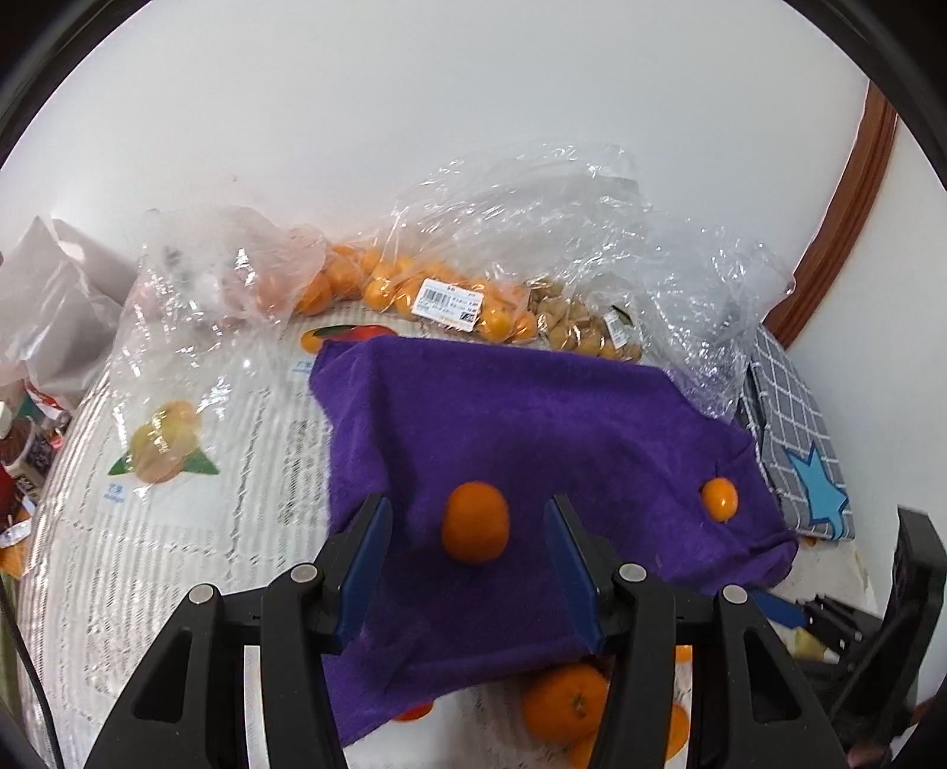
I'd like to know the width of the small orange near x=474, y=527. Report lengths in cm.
Approx. 3.3 cm
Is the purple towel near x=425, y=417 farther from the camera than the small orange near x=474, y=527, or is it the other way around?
The purple towel
